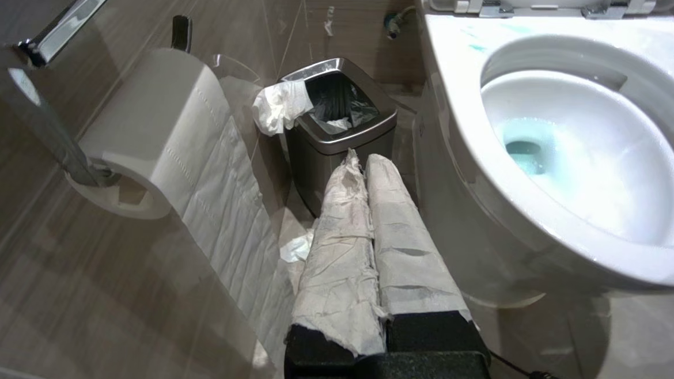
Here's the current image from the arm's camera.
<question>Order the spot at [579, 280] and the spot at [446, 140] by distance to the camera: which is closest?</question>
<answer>The spot at [579, 280].</answer>
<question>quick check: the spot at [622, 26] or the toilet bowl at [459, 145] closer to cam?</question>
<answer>The toilet bowl at [459, 145].</answer>
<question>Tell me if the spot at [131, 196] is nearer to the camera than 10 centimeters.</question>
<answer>No.</answer>
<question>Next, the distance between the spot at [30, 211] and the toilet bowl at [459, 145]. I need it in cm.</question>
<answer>44.2 centimeters.</answer>
